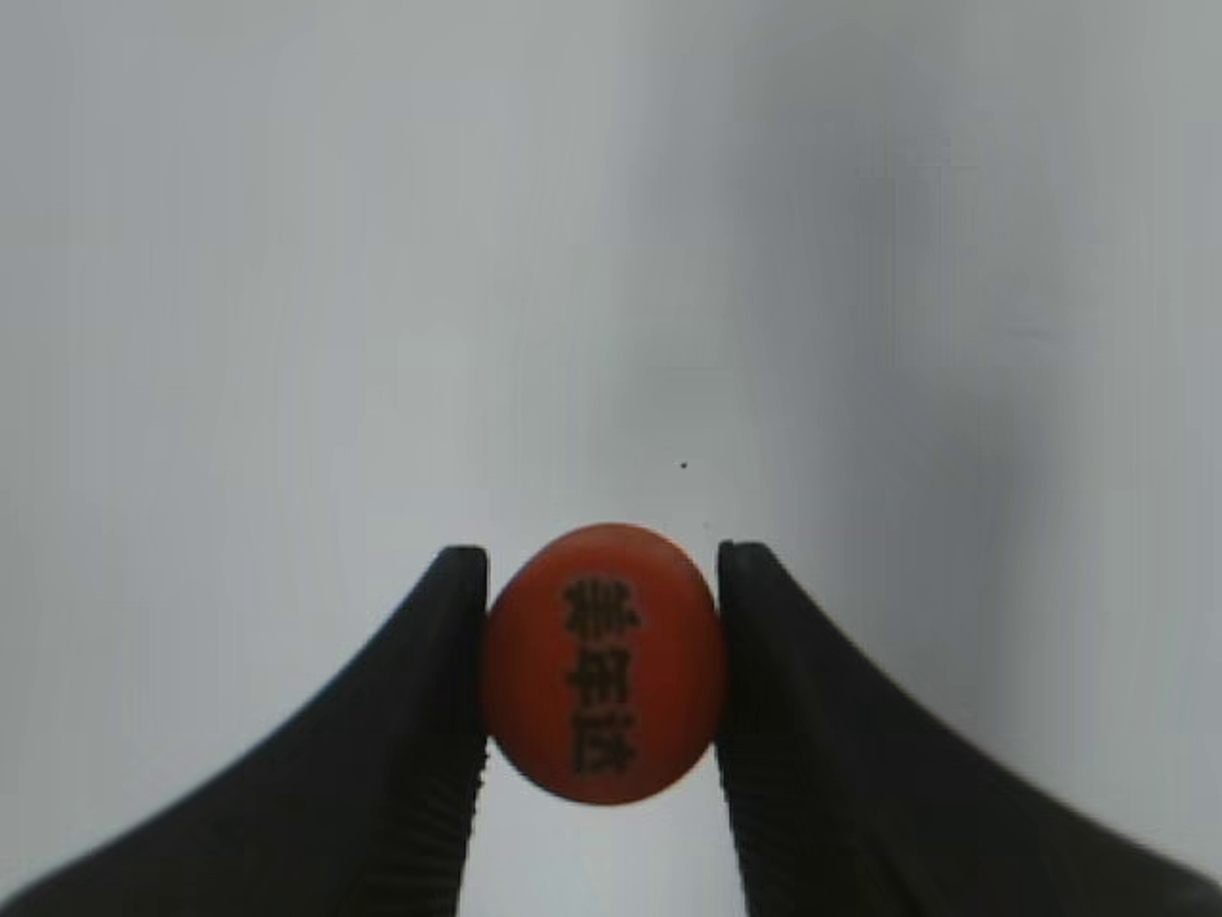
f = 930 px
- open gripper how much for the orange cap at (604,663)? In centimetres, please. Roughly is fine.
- 3 centimetres
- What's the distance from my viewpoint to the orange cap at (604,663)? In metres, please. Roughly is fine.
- 0.10 metres
